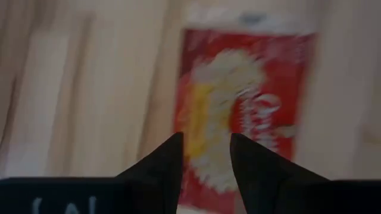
* **the flat red popcorn packet located at [244, 107] sideways distance from gripper (mm):** right by 35
* **gripper advance needed to reach the flat red popcorn packet located at [244, 107] (mm):** 61
